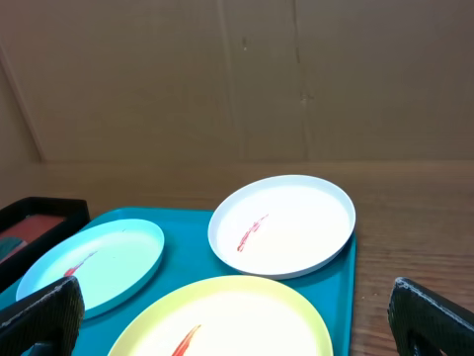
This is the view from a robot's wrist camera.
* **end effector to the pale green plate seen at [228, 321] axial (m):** 0.149
